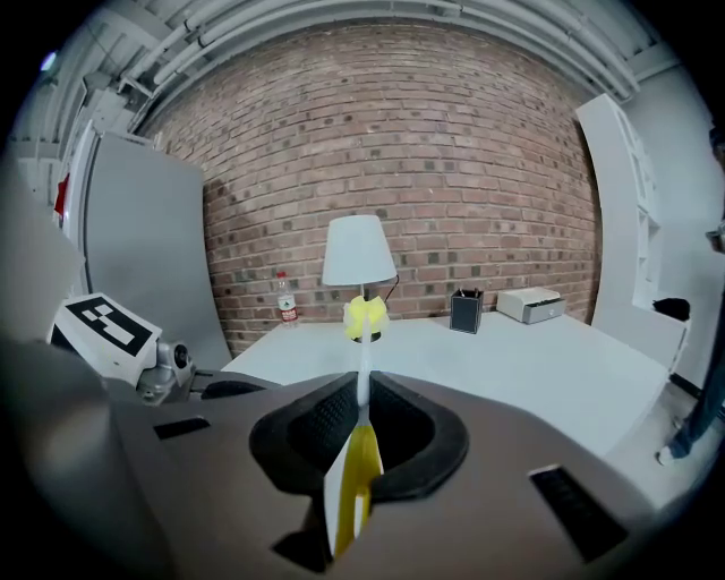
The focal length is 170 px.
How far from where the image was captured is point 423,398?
0.065 meters

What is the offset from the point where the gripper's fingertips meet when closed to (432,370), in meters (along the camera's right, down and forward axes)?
(0.158, 0.136, 0.246)

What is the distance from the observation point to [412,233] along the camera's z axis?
603 millimetres

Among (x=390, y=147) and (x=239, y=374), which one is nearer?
(x=239, y=374)

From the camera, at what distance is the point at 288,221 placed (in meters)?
0.615

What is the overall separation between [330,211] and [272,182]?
286 mm

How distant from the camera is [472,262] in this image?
61.0cm

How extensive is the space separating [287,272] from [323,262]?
16.2cm

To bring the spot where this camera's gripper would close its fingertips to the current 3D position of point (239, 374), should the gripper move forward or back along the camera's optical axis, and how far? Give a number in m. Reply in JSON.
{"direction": "forward", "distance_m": 0.033}

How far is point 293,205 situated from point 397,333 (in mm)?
611

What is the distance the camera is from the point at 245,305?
0.705 metres

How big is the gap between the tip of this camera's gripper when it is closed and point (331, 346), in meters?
0.430

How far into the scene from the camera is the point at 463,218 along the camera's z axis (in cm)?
57.8

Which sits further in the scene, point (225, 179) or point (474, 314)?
point (225, 179)

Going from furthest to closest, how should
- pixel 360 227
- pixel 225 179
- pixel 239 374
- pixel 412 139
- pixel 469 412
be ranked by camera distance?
pixel 225 179 → pixel 412 139 → pixel 360 227 → pixel 239 374 → pixel 469 412

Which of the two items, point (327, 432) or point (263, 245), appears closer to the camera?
point (327, 432)

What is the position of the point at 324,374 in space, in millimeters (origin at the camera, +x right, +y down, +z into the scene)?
(-97, 206, 375)

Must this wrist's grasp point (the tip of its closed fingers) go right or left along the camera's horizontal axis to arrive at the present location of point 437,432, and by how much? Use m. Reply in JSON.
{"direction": "right", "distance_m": 0.030}

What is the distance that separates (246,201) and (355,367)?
2.551 ft

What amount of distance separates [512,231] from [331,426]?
865 mm

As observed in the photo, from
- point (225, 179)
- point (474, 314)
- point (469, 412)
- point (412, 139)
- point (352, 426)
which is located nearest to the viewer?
point (469, 412)

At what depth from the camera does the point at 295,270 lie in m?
0.656

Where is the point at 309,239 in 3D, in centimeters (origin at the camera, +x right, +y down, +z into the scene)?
(-21.4, -18.6, 62.8)

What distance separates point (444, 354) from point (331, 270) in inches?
14.45

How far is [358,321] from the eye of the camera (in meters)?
0.198

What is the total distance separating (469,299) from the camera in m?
0.466

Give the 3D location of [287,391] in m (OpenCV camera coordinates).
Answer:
(-0.038, 0.050, 0.072)
